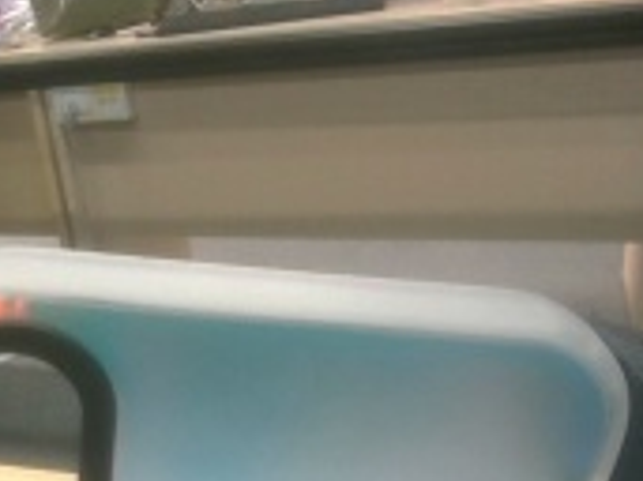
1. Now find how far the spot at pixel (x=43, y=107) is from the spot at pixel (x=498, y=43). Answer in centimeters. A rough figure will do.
88 centimeters
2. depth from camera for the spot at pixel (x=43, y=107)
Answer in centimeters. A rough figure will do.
165 centimeters
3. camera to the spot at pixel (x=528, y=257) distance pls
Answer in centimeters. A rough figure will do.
231 centimeters
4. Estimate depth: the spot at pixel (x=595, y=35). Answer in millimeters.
1356 millimeters
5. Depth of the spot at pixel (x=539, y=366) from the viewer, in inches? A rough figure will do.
3 inches
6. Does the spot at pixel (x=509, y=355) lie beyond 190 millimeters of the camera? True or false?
false
